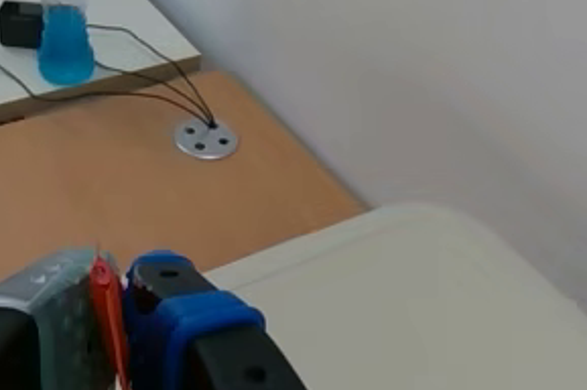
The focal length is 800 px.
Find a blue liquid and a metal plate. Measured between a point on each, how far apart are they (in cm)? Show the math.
Blue liquid: at (68, 61), depth ≈ 96.2 cm
Metal plate: at (208, 143), depth ≈ 93.2 cm
Difference in the image plane ≈ 19.8 cm
Depth difference = 96.2 - 93.2 = 3.0 cm
Total distance = √(difference in the image plane² + depth difference²) = √(19.8² + 3.0²) = 20.0 cm
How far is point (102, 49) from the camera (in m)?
1.023
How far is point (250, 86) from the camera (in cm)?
100.1
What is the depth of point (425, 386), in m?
0.450
